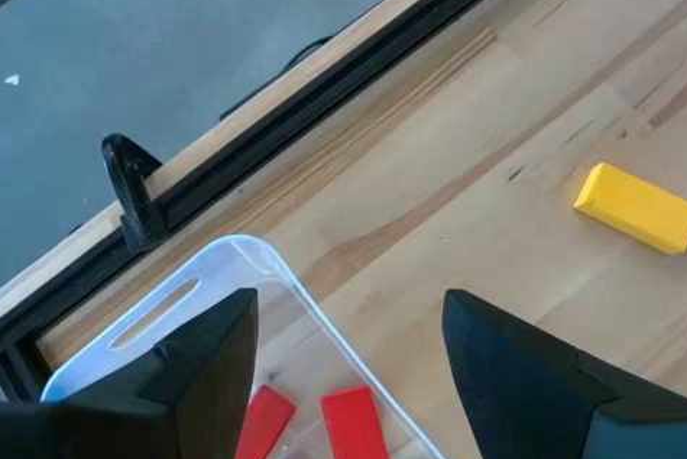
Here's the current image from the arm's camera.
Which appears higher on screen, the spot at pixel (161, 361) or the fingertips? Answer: The fingertips.
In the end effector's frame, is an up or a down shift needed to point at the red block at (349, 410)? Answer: Down.
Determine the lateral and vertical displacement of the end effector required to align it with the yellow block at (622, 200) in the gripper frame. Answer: Right: 17.1 cm, down: 2.1 cm.
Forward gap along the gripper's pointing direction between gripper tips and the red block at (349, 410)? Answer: 11.7 cm.
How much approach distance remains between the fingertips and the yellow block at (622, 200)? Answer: 16.9 cm.
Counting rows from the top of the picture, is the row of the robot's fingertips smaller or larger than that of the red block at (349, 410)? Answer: Smaller.
